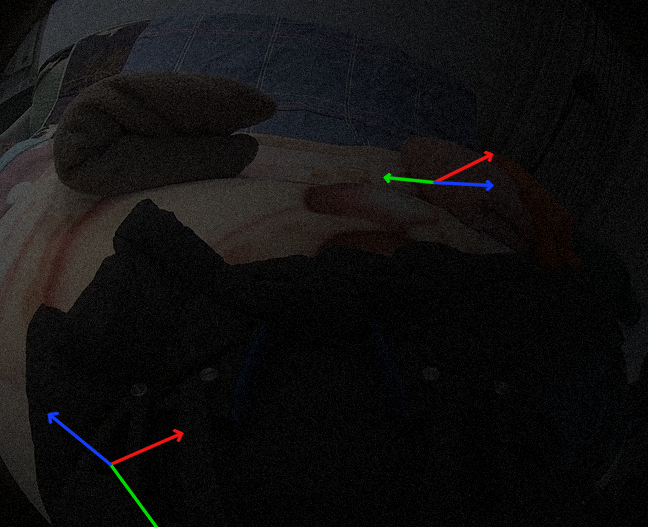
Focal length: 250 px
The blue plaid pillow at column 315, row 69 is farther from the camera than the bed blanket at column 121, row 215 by 51 centimeters.
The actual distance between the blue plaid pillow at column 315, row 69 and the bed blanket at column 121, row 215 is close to 83 centimeters.
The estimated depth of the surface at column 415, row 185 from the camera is 44 centimeters.
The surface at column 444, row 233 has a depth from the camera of 26 centimeters.
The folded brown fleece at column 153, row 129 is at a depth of 19 centimeters.
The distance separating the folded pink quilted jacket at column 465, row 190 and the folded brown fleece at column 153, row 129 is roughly 39 centimeters.
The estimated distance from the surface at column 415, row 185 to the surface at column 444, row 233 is 22 centimeters.
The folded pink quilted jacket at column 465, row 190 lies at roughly 30 centimeters from the camera.
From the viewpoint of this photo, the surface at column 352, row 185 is 29 centimeters away.
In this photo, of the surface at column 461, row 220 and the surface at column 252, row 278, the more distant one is the surface at column 461, row 220.
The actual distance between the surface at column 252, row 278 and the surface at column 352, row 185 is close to 21 centimeters.
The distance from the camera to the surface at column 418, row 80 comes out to 77 centimeters.
